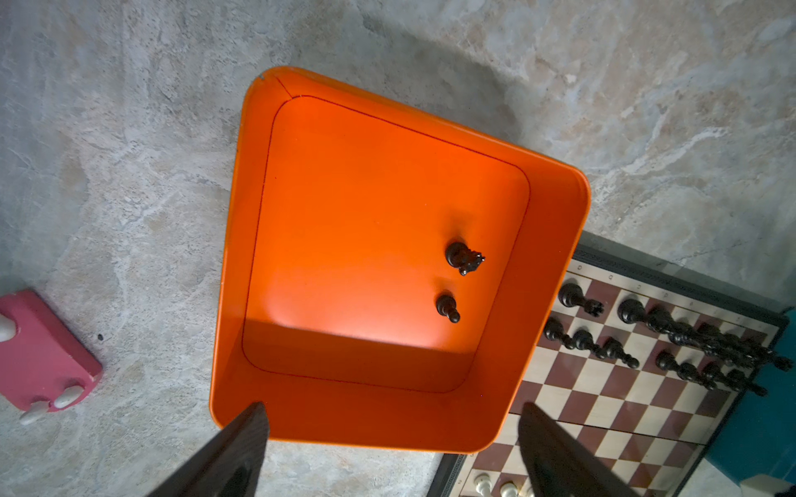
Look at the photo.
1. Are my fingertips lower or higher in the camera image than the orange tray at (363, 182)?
lower
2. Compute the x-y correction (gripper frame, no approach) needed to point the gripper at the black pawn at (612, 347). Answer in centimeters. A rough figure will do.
19 right; 8 down
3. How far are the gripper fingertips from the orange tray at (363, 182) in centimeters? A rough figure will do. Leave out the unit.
14
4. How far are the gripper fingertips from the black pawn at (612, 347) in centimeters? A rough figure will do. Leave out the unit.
23
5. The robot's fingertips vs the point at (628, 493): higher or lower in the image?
higher
